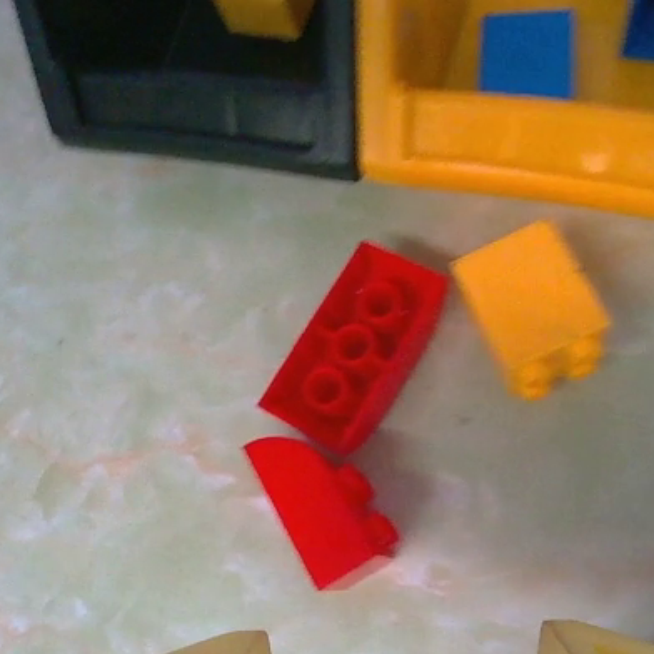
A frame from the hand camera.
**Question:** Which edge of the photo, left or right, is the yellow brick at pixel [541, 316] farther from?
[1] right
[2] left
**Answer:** [2] left

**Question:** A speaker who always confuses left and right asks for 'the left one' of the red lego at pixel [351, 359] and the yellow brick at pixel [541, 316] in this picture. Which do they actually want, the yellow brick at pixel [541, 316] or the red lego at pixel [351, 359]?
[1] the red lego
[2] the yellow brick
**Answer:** [2] the yellow brick

